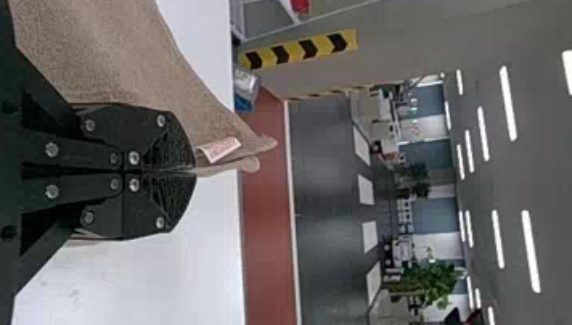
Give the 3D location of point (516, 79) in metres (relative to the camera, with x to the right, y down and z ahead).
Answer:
(3.566, -1.285, 5.136)

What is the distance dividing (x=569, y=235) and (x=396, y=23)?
12.054 ft

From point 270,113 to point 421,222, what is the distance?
964.0 centimetres

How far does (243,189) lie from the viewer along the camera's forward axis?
7.585 feet

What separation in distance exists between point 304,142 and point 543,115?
125.46 inches

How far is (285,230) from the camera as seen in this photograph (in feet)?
9.544

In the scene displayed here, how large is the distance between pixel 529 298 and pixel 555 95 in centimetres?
377.7

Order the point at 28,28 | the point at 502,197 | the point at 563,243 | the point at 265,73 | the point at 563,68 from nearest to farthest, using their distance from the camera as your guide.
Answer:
the point at 28,28 → the point at 265,73 → the point at 563,68 → the point at 563,243 → the point at 502,197

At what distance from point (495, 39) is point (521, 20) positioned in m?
0.210

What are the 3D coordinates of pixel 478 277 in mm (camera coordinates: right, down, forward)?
(5795, 3475, 10018)

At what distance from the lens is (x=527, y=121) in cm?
485.3

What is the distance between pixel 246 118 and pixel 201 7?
1.999m

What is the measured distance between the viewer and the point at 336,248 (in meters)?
4.413

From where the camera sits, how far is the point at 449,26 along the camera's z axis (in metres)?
1.968

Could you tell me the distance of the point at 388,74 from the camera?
258.2 cm

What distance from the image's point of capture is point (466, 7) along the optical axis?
186.9 centimetres

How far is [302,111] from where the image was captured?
12.444 feet

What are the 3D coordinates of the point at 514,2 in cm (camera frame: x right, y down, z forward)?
(121.9, -85.4, 177.3)

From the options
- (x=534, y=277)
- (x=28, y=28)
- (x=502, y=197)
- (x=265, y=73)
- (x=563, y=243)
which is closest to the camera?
(x=28, y=28)

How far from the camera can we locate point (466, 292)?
1064.7cm

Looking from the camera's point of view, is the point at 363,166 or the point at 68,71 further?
the point at 363,166

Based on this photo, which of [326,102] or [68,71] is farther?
[326,102]

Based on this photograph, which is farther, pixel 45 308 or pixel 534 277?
pixel 534 277
